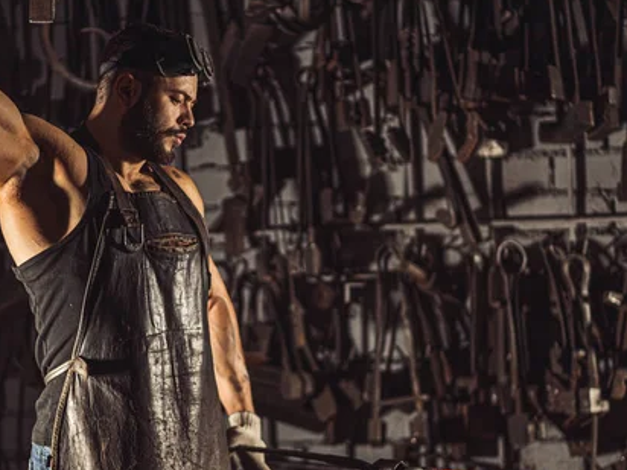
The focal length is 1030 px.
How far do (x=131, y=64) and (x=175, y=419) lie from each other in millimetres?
956

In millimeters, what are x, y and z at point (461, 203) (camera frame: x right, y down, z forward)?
(651, -141, 4572)

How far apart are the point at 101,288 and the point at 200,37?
93.9 inches

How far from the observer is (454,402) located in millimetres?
4624

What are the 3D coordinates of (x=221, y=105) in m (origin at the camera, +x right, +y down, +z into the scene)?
(-0.41, -0.58, 4.61)

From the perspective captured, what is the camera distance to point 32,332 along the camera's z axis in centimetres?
458

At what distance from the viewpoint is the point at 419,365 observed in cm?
466

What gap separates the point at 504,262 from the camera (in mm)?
4661

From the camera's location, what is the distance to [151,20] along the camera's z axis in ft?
15.3

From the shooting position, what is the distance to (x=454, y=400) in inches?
182

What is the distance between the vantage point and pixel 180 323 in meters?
2.72

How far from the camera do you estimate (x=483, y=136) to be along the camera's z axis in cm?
464

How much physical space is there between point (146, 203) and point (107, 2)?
2.23 m

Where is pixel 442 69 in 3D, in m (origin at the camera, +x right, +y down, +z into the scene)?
(0.58, -0.75, 4.69)

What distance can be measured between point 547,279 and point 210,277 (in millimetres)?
2078

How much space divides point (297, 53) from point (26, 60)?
126 cm

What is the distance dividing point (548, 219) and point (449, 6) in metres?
1.07

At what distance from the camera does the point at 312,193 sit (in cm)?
464
